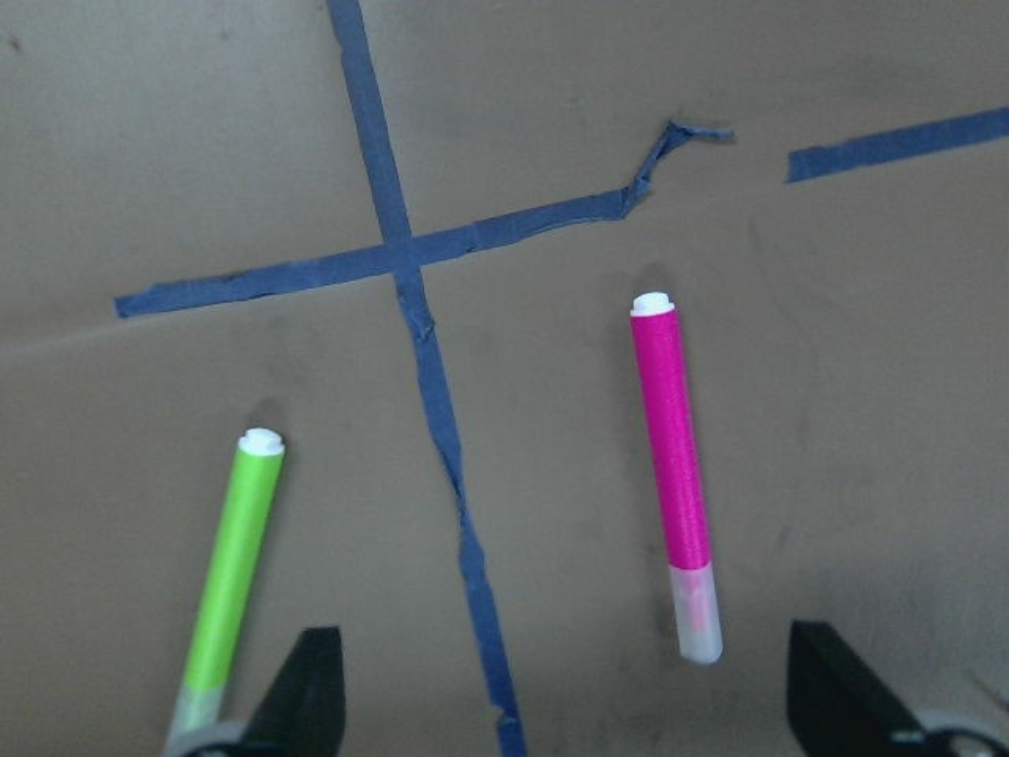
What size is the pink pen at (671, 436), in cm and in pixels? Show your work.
Real size: about 13.7 cm
Edge pixels: (650, 294), (705, 662)
Size in pixels = sqrt((705 - 650)^2 + (662 - 294)^2) = 372 px
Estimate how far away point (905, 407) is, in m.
0.26
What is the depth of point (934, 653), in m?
0.28
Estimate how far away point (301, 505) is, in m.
0.27
